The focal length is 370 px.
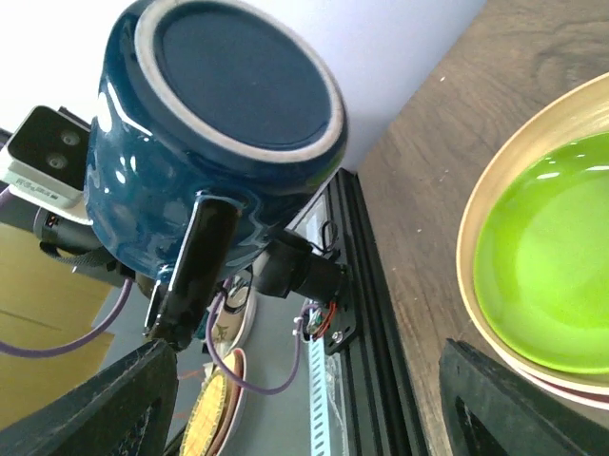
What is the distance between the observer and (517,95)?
1.284ft

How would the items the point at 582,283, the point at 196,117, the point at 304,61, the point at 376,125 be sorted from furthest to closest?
the point at 376,125, the point at 582,283, the point at 304,61, the point at 196,117

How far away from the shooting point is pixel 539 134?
0.279m

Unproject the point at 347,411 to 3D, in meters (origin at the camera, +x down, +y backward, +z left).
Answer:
(0.202, -0.405, -0.049)

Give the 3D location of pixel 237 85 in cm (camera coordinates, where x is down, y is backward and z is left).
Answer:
(-4.5, -11.7, 2.1)

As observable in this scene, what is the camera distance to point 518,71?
0.407 meters

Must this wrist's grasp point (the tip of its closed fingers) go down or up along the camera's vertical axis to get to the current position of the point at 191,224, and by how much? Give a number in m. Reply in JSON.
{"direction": "up", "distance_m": 0.035}

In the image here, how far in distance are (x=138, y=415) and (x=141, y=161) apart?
0.222 feet

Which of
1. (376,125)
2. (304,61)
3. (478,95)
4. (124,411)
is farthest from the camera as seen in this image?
(376,125)

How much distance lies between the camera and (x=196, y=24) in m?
0.120

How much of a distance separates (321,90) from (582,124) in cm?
22.8

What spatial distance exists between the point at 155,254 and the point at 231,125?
0.062 m

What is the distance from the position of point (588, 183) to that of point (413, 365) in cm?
21.4

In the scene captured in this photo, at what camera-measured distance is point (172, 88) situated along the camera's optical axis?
10.4cm

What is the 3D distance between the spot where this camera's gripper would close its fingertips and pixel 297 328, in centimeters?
50.8

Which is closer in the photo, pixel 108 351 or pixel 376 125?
pixel 376 125

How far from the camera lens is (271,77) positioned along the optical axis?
4.89 inches

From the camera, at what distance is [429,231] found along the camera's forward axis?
422 mm

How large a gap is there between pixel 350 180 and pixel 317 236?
0.121 meters

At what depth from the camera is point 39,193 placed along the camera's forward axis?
0.661ft

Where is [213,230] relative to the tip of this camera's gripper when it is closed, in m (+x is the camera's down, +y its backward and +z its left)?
(-0.034, -0.017, 0.028)

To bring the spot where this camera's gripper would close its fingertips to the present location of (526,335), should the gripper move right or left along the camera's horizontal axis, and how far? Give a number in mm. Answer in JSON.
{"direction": "right", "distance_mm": 143}

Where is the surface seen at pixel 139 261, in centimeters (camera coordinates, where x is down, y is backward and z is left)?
(1.4, -14.9, 6.6)

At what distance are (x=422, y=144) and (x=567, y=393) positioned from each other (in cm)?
38.1

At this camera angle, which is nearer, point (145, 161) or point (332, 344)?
point (145, 161)

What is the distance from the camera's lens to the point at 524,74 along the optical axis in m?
0.395

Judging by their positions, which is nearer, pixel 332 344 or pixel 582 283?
pixel 582 283
